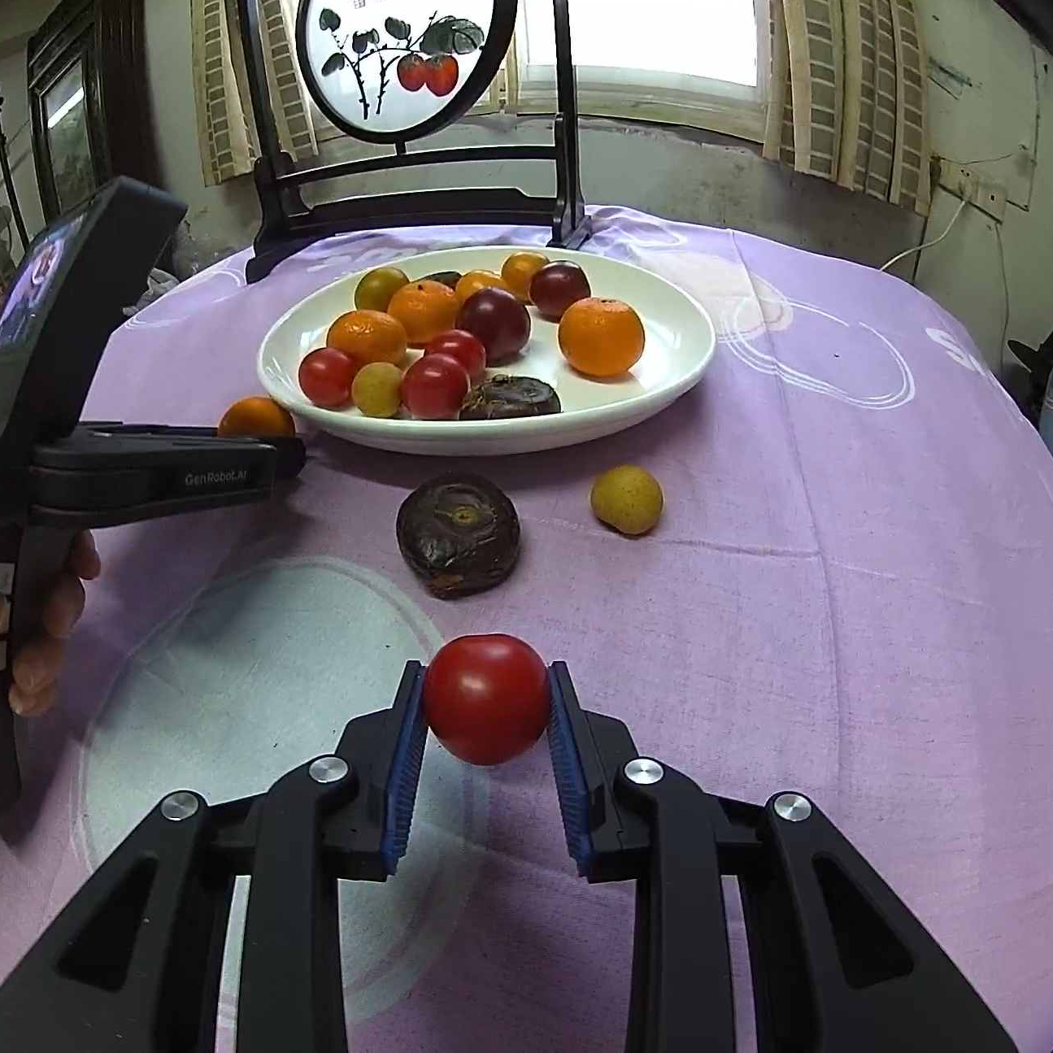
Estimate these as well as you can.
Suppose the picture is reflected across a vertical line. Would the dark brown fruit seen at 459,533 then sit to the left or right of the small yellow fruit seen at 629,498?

Right.

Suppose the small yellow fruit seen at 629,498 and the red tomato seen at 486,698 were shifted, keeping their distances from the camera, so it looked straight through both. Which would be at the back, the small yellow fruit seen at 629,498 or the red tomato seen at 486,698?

The small yellow fruit.

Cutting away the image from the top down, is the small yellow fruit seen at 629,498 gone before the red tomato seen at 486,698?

Yes.

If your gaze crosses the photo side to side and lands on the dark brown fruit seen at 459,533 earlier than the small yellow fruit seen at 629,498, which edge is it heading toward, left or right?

Right.

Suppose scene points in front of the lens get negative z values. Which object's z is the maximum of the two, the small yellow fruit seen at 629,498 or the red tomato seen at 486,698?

The red tomato.

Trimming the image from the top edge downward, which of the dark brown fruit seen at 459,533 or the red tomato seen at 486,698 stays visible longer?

The red tomato.

